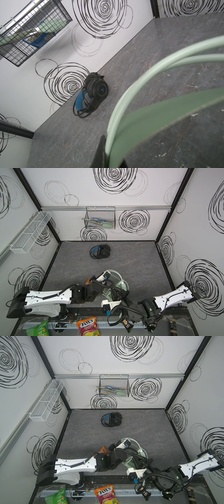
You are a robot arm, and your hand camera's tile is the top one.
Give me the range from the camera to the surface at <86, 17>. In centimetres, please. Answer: 53.0 centimetres.
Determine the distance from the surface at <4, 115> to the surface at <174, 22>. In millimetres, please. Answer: Around 1111 millimetres, point to point.
